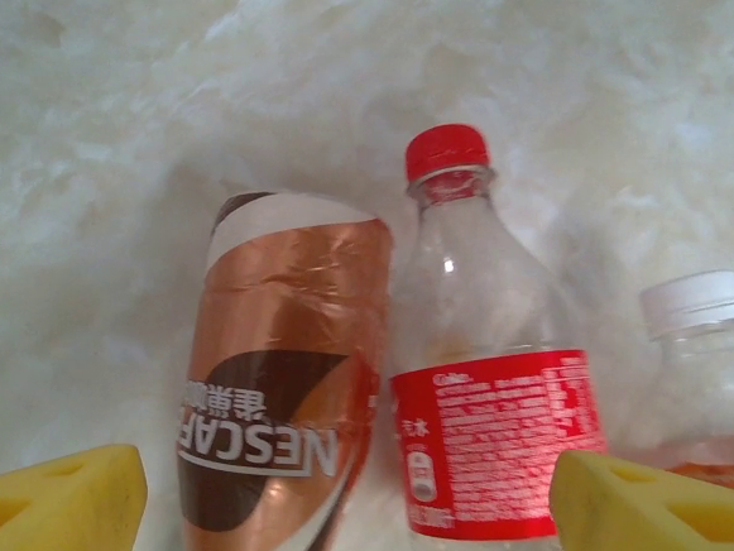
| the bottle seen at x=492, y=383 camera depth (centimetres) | 13.2 |
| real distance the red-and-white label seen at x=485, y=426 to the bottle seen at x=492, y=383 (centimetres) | 1.1 |
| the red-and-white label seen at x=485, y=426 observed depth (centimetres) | 12.9 |
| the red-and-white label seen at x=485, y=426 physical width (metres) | 0.055 |
